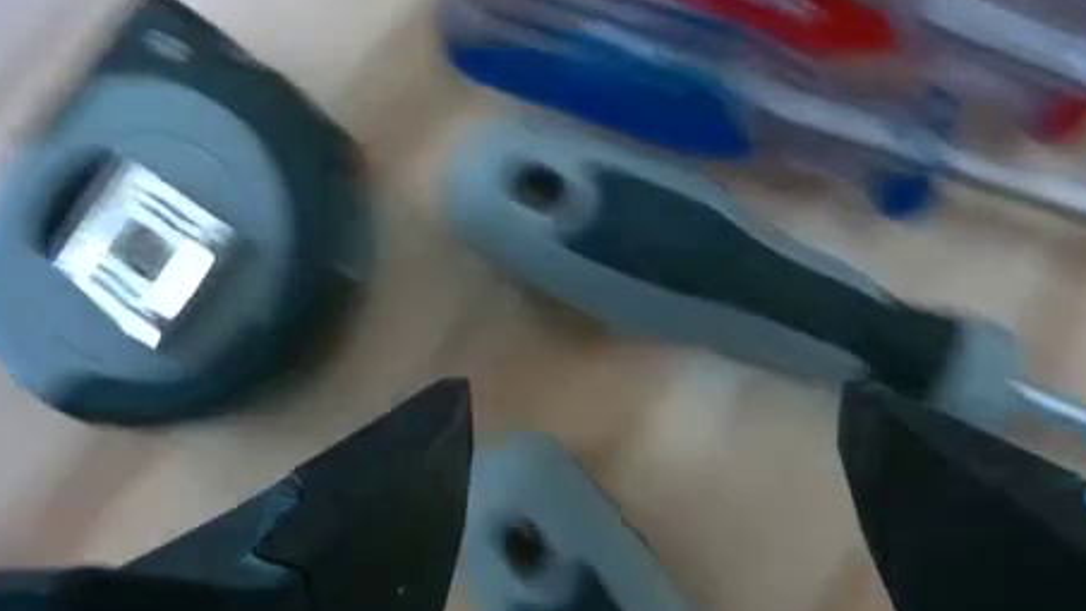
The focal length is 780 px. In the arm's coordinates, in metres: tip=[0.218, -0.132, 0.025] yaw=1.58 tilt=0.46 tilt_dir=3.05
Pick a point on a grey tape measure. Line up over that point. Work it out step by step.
Grey tape measure: pixel (164, 264)
Going straight down, the gripper lands at: (635, 398)
Gap right in the image ≈ -0.075 m
Gap up in the image ≈ 0.022 m
Image right, in the arm's axes = (cos(yaw), sin(yaw)) = (cos(1.58), sin(1.58)) = (-0.009, 1.000)
Image up, in the arm's axes = (-sin(yaw), cos(yaw)) = (-1.000, -0.009)
Move = gap right × image right + gap up × image up = -0.075 × (-0.009, 1.000) + 0.022 × (-1.000, -0.009) = (-0.021, -0.075) m
New position = tip + move = (0.218, -0.132) + (-0.021, -0.075) = (0.197, -0.207) m
Distance to move = √((-0.021)² + (-0.075)²) = 0.078 m
Lined up before moving (within 0.02 m)? 0.078 ≥ 0.02, so no
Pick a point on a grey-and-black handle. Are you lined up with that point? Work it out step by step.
Grey-and-black handle: pixel (617, 231)
Going straight down, the gripper lands at: (635, 398)
Gap right in the image ≈ -0.006 m
Gap up in the image ≈ 0.027 m
Image right, in the arm's axes = (cos(yaw), sin(yaw)) = (cos(1.58), sin(1.58)) = (-0.009, 1.000)
Image up, in the arm's axes = (-sin(yaw), cos(yaw)) = (-1.000, -0.009)
Move = gap right × image right + gap up × image up = -0.006 × (-0.009, 1.000) + 0.027 × (-1.000, -0.009) = (-0.027, -0.006) m
New position = tip + move = (0.218, -0.132) + (-0.027, -0.006) = (0.191, -0.138) m
Distance to move = √((-0.027)² + (-0.006)²) = 0.028 m
Lined up (within 0.02 m)? 0.028 ≥ 0.02, so no
